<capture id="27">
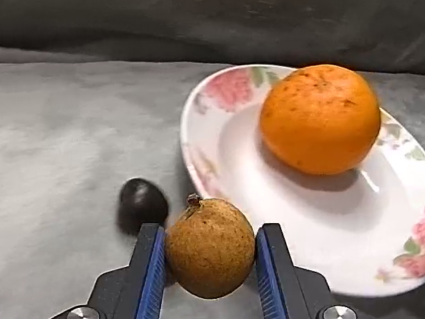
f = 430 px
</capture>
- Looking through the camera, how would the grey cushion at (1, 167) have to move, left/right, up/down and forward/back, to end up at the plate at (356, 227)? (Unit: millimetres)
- Right: 197 millimeters; down: 39 millimeters; forward: 39 millimeters.
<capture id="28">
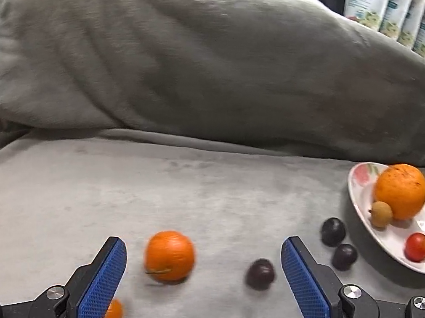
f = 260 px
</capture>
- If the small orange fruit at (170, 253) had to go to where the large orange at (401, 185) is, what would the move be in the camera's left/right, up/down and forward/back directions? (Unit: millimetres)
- Right: 247 millimeters; up: 40 millimeters; forward: 62 millimeters.
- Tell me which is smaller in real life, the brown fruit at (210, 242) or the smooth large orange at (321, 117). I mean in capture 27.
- The brown fruit.
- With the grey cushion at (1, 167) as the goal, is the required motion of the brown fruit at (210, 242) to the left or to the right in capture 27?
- Left.
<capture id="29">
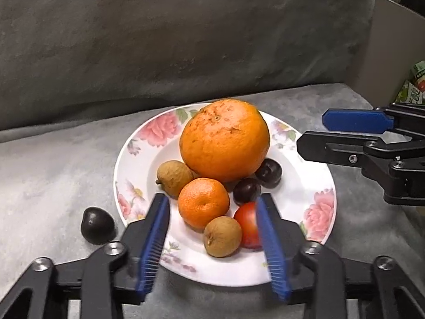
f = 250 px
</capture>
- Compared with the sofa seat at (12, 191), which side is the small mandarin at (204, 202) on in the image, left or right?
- Right.
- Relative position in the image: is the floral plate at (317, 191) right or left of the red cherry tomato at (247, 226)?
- Right.
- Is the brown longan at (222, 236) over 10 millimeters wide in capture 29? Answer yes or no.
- Yes.
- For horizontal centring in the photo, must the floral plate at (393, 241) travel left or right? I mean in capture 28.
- Left.
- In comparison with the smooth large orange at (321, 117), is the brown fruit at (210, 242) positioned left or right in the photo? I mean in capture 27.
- Left.
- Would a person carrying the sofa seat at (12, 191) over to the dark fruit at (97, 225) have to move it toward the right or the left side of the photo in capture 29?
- Right.
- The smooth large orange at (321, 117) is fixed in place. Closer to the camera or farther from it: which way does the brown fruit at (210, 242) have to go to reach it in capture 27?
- Farther.
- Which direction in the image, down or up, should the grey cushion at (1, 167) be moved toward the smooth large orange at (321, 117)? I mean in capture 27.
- Up.
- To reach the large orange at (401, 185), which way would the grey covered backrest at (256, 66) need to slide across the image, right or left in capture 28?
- Right.
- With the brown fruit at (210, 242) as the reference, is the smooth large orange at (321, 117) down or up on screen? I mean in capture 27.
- Up.
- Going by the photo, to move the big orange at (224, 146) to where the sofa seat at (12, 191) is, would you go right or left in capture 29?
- Left.
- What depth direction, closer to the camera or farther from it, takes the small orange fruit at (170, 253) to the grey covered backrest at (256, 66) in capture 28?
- Farther.
